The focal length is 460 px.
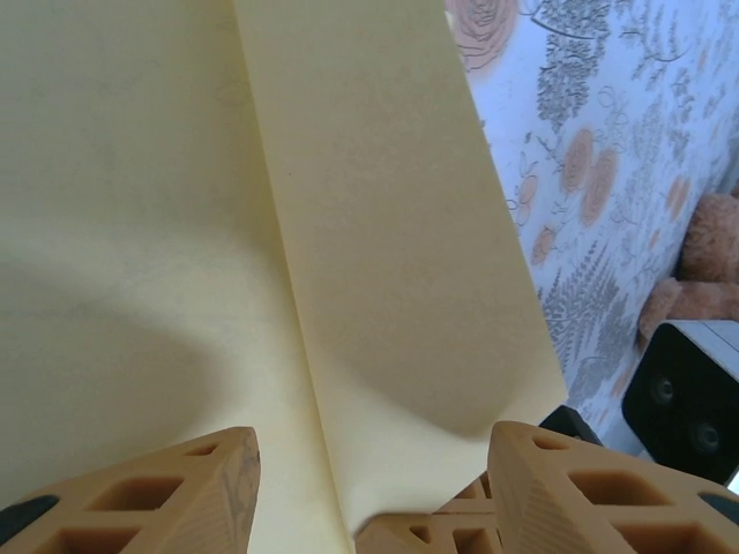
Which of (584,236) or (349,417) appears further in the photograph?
(584,236)

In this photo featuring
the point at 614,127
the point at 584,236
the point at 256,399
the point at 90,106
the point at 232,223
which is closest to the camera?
the point at 90,106

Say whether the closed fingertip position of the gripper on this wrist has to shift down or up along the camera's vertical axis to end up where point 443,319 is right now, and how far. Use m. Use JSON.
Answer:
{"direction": "up", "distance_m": 0.026}

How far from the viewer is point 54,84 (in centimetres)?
6.2

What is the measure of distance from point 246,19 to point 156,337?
0.059 meters

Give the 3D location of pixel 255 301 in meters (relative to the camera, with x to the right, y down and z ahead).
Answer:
(-0.024, 0.005, 0.100)

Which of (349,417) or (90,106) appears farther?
(349,417)

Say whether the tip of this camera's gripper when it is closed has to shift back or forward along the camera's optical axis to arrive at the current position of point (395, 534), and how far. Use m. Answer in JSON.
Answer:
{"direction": "forward", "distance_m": 0.028}

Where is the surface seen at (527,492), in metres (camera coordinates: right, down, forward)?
(0.026, 0.035, 0.073)

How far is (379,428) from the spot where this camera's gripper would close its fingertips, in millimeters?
11

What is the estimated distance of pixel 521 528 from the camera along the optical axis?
0.076 metres

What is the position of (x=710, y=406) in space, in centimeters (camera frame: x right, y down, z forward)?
(9.7, 3.6, 12.6)

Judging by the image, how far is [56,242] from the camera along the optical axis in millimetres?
68

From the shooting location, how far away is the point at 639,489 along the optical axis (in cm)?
6.8

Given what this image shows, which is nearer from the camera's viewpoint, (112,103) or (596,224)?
(112,103)

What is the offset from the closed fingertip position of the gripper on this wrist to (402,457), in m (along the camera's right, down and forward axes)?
(0.007, 0.009, 0.018)

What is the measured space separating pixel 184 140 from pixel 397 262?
0.043 m

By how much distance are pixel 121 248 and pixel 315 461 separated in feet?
0.293

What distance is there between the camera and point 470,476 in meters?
0.120

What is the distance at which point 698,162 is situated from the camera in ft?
1.249

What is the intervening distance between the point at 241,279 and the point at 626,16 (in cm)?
19.1

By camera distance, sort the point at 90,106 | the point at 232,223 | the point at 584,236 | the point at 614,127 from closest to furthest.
the point at 90,106 < the point at 232,223 < the point at 614,127 < the point at 584,236

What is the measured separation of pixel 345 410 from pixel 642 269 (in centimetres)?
35.8

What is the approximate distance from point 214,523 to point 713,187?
1.911ft

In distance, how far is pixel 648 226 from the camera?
33.3 cm

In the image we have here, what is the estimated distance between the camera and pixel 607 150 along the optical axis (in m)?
0.220

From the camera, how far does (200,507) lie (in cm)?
6.5
